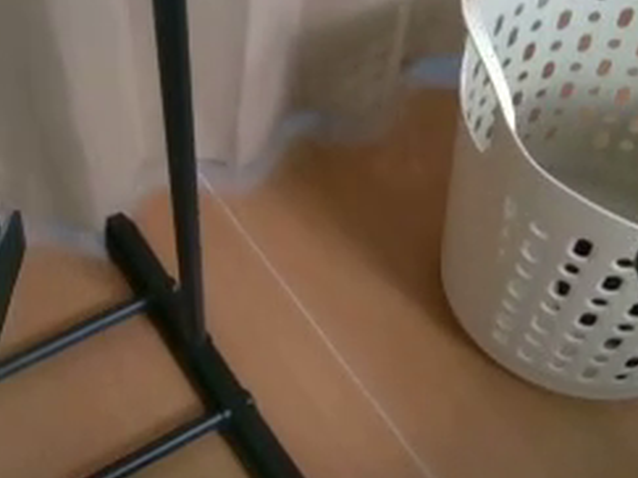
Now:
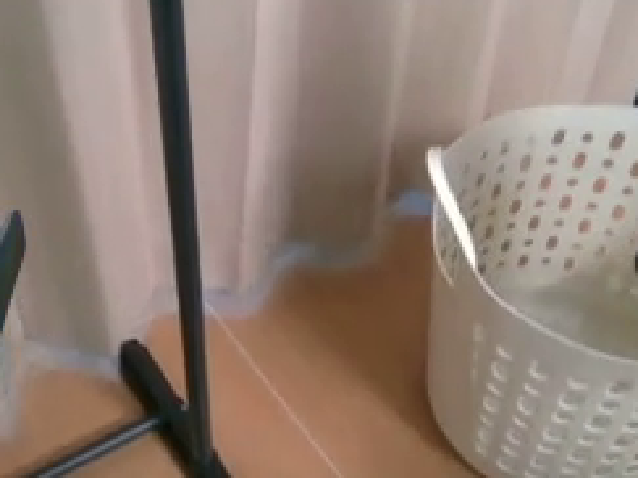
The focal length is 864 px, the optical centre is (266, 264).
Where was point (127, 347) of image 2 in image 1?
[113, 222]
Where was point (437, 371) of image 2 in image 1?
[455, 252]
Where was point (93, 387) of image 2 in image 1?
[76, 264]
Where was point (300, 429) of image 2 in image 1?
[302, 313]
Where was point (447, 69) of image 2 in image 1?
out of view
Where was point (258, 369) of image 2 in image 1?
[257, 247]
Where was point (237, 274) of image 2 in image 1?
[235, 143]
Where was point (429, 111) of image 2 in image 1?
out of view
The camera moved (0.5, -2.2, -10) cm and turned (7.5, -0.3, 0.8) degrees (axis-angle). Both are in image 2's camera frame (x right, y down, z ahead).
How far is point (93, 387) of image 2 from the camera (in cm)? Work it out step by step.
Match in image 1: (76, 264)
Lens distortion: small
Corrected for the turn = (76, 264) rotated by (-7.5, 0.3, -0.8) degrees = (80, 380)
Shift in x = 80 - 93 = -13 px
Pixels from centre = 80 - 266 = -186 px
Depth = (focal length × move right - pixels from centre × move ahead) / shift = (864 × 0.5 - (-186) × (-10)) / (-13) = (432 - 1860) / (-13) = -1428 / (-13) = 109.8 cm
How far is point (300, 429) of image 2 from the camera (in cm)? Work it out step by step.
Match in image 1: (302, 313)
Lens distortion: small
Corrected for the turn = (302, 313) rotated by (-7.5, 0.3, -0.8) degrees = (309, 427)
Shift in x = 309 - 300 = 9 px, too small to triangulate
Estimated depth ≈ 106.4 cm
